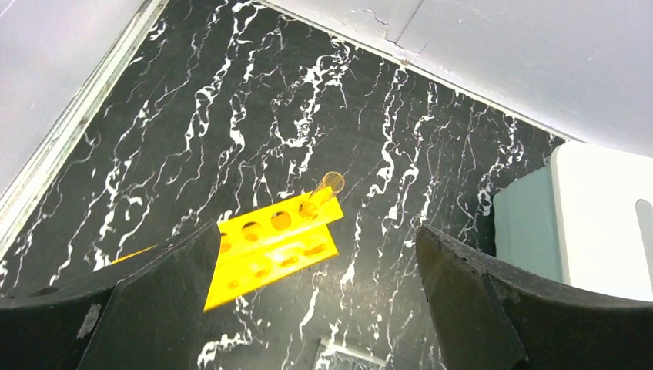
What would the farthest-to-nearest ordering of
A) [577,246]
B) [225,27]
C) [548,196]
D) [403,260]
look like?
[225,27], [403,260], [548,196], [577,246]

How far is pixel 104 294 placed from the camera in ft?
0.231

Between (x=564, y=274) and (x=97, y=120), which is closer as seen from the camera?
(x=564, y=274)

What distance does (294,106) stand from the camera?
49.4 cm

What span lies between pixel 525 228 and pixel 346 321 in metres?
0.265

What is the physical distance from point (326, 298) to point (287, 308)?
5.2cm

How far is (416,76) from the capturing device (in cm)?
56.1

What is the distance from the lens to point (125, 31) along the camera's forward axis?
1.571ft

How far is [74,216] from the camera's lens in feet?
1.279

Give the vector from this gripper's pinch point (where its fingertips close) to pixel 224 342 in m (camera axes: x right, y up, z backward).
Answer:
(-0.110, -0.163, -0.238)

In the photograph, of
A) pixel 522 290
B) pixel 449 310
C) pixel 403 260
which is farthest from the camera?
pixel 403 260

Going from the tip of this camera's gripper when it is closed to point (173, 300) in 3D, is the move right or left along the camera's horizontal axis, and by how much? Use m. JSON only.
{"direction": "left", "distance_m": 0.043}

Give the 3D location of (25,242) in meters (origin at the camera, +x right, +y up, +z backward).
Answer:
(-0.334, -0.061, -0.372)

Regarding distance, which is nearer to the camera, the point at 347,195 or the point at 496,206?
the point at 347,195

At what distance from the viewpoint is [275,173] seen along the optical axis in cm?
45.8

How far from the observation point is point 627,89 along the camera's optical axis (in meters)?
0.507

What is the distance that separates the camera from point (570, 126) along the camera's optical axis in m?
0.596

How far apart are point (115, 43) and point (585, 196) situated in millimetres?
640

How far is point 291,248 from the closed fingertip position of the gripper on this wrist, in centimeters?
27.8

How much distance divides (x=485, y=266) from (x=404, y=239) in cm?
39.3

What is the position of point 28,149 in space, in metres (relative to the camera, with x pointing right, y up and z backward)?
(-0.370, 0.050, -0.416)

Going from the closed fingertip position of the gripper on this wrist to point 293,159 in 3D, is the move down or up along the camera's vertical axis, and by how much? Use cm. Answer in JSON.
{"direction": "up", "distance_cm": 5.8}

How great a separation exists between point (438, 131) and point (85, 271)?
0.524 m

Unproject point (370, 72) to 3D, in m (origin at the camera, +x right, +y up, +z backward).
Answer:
(0.082, 0.188, -0.542)

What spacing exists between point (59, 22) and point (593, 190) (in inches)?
25.67

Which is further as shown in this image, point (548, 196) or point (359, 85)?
point (359, 85)

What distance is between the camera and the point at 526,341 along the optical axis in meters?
0.069
